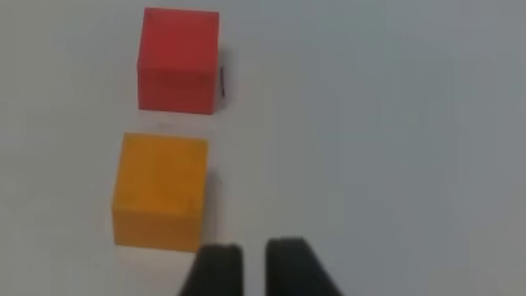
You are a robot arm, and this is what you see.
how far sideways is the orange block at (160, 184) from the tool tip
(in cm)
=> 2.3 cm to the left
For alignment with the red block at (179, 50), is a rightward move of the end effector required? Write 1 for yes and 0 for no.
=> 0
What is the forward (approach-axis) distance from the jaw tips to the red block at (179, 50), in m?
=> 0.283 m
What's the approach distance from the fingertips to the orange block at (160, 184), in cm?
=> 21.8 cm
